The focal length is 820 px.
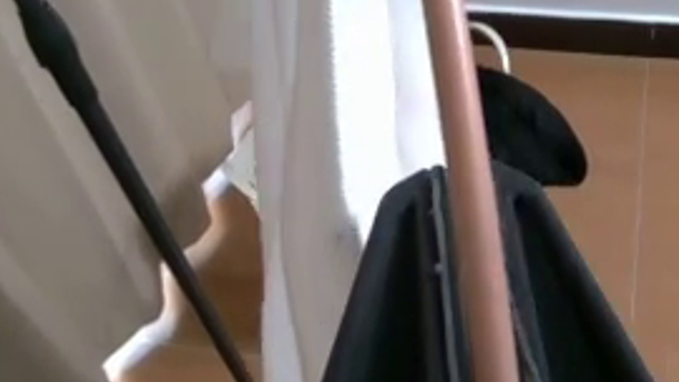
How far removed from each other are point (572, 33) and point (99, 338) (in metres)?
1.058

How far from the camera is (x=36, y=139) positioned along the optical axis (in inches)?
39.59

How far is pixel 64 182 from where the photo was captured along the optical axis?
1070 mm

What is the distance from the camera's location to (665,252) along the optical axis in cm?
133.5

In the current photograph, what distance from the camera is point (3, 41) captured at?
933 mm

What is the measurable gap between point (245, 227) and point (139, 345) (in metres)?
0.300

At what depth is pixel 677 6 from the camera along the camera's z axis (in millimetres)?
1512

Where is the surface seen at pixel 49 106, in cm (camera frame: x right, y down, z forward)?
(-35.1, -10.1, 102.4)

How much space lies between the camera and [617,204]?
4.635ft

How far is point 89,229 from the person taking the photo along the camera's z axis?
1140 mm

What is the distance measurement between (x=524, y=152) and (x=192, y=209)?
620 mm

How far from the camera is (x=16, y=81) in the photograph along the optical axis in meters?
0.959

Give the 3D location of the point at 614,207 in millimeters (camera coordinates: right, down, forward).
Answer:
(487, 28, 1410)

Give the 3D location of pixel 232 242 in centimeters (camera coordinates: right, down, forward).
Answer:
(-19.1, 9.4, 149.5)

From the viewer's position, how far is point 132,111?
3.983 ft

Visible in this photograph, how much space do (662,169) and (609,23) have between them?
12.63 inches

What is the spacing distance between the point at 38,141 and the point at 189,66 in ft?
1.290
